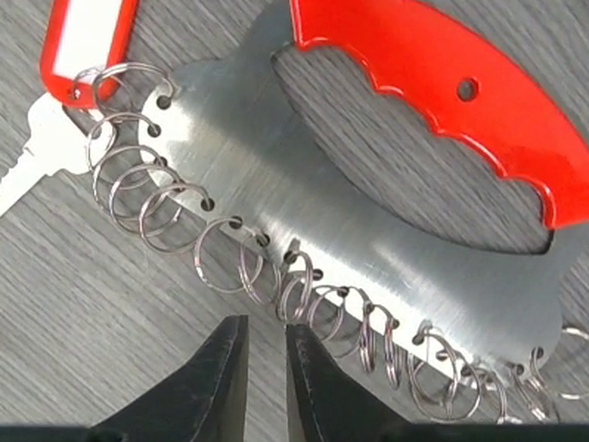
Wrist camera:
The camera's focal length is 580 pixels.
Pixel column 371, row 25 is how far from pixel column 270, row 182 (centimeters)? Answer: 5.3 cm.
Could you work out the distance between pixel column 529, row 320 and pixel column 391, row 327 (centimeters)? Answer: 4.5 cm.
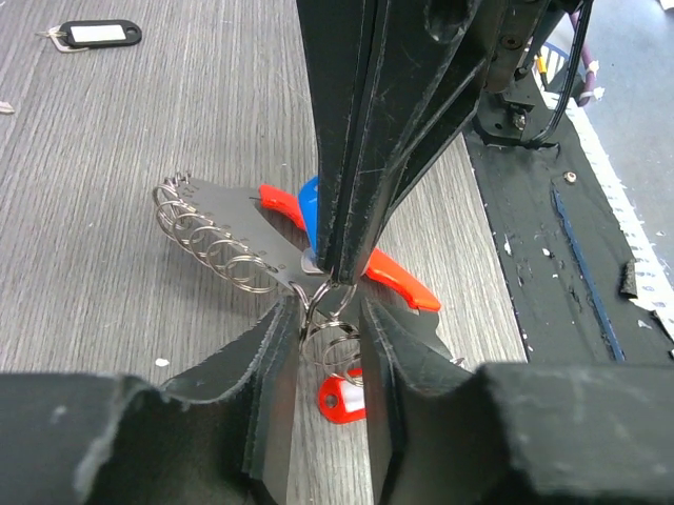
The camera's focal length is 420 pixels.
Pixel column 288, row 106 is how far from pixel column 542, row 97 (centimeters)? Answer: 21.8 cm.
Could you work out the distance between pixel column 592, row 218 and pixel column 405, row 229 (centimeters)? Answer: 14.4 cm.
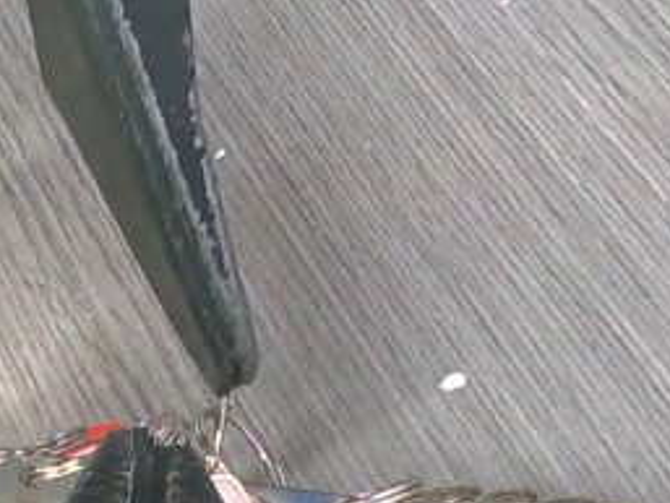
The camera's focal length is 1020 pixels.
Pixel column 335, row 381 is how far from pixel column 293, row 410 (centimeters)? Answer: 1.1 cm.
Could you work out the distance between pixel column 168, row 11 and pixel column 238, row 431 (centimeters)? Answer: 12.2 cm.
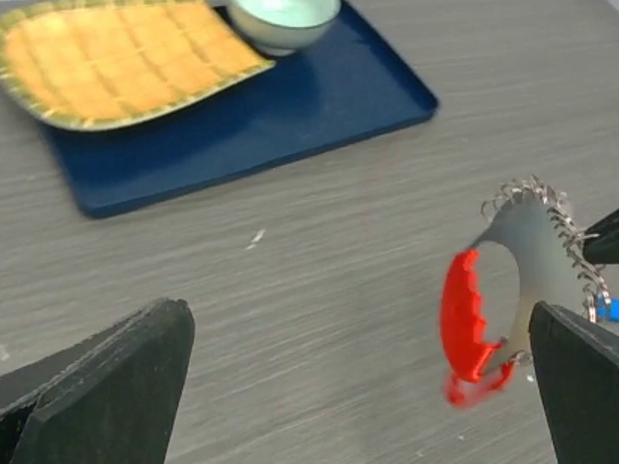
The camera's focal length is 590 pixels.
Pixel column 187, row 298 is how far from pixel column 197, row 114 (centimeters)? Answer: 18.4 cm.
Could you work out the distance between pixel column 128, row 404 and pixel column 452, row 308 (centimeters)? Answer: 23.5 cm.
